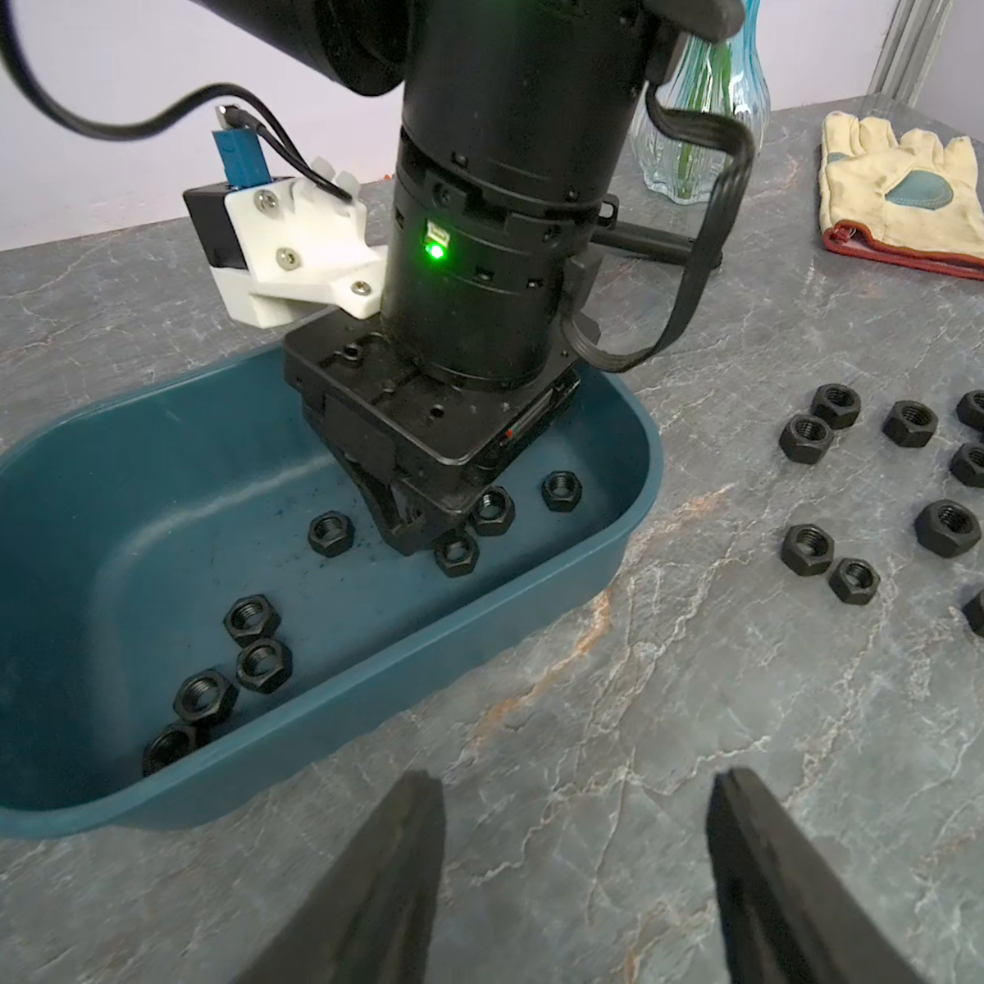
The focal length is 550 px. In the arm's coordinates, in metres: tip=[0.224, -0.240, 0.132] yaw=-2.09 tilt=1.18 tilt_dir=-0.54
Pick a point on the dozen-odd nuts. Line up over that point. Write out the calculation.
Dozen-odd nuts: pixel (948, 527)
Where the gripper would land: (555, 894)
Gap right in the picture ≈ 0.196 m
Gap up in the picture ≈ 0.143 m
Picture right, in the arm's axes = (cos(yaw), sin(yaw)) = (cos(-2.09), sin(-2.09)) = (-0.496, -0.868)
Picture up, in the arm's axes = (-sin(yaw), cos(yaw)) = (0.868, -0.496)
Move = gap right · picture right + gap up · picture up = 0.196 · (-0.496, -0.868) + 0.143 · (0.868, -0.496) = (0.027, -0.241) m
Target = tip + move = (0.224, -0.240) + (0.027, -0.241) = (0.251, -0.481) m
Length of the move = √(0.027² + (-0.241)²) = 0.243 m
Already lined up (within 0.02 m)? 0.243 ≥ 0.02, so no
